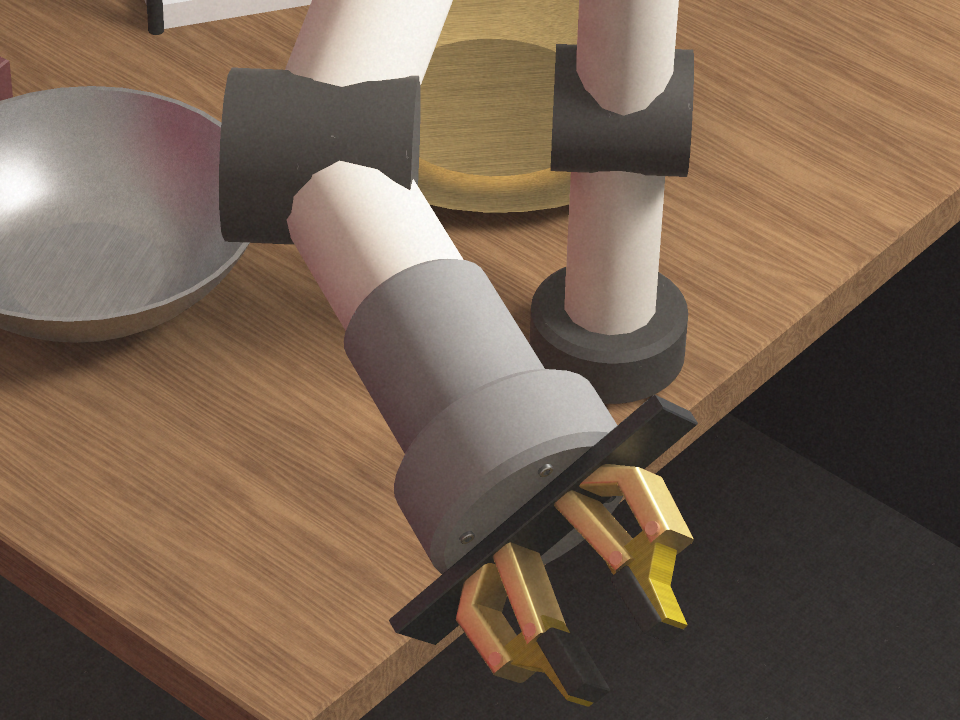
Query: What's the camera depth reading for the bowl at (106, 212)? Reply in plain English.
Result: It's roughly 1.73 m from the lens.
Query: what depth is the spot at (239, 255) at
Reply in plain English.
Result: The camera is 1.63 m from the spot at (239, 255).
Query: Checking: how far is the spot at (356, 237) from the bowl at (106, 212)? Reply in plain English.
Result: It comes to 0.66 m.
